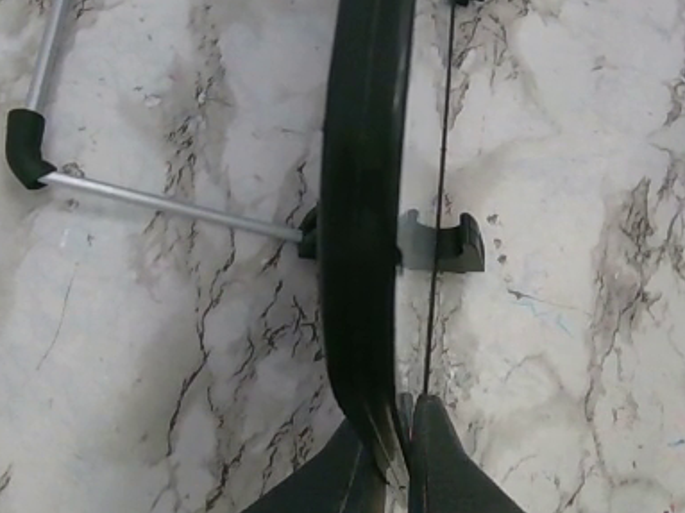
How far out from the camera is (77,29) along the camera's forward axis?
0.915 ft

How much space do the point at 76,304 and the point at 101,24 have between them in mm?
110

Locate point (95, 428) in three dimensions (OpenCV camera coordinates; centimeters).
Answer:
(-7.8, 5.5, 23.0)

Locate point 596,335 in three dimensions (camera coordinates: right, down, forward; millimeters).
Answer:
(115, 35, 304)

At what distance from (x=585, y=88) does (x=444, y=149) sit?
0.10 metres

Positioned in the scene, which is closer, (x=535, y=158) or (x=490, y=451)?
(x=490, y=451)

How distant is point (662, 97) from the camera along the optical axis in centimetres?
37.3

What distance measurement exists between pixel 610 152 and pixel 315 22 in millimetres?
156

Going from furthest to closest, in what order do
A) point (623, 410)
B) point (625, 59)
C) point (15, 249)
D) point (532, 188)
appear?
point (625, 59) → point (532, 188) → point (623, 410) → point (15, 249)

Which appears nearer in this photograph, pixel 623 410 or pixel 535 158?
pixel 623 410

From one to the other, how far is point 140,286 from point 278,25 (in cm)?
12.8

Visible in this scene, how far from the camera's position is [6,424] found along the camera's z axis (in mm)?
224

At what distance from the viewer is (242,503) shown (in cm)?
23.5

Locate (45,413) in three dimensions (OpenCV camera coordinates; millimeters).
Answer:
(-92, 50, 228)

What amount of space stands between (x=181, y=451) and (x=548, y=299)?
0.542 feet

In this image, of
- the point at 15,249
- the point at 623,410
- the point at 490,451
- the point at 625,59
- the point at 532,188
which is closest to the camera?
the point at 15,249

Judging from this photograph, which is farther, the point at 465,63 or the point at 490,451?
the point at 465,63

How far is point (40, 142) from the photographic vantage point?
0.26 meters

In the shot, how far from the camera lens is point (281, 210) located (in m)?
0.28

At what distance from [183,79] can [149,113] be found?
0.02 m

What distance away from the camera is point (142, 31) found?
0.942 feet

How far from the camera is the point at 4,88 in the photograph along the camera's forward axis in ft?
0.86

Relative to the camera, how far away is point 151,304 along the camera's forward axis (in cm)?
25.0
